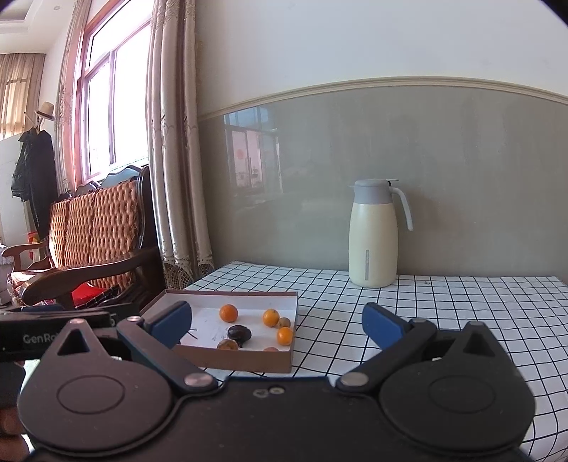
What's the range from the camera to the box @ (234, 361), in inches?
15.0 in, roughly.

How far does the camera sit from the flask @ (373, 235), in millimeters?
Maybe 608 mm.

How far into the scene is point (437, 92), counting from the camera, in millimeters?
542 mm.

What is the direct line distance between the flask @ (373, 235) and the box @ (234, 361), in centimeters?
They're about 42.3 cm apart.

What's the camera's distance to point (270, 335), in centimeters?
Maybe 48.1 cm.

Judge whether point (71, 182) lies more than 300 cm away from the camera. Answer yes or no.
no

